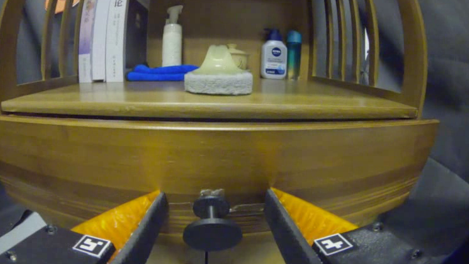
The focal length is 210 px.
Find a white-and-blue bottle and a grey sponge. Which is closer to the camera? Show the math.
White-and-blue bottle: at (274, 48), depth ~ 44.2 cm
Grey sponge: at (202, 83), depth ~ 19.2 cm
Compare the depths: 19.2 < 44.2
Closer: grey sponge
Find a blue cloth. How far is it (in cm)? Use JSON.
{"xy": [172, 73], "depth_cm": 34.8}
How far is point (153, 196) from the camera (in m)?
0.13
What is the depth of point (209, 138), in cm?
13.3
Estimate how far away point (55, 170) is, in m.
0.13
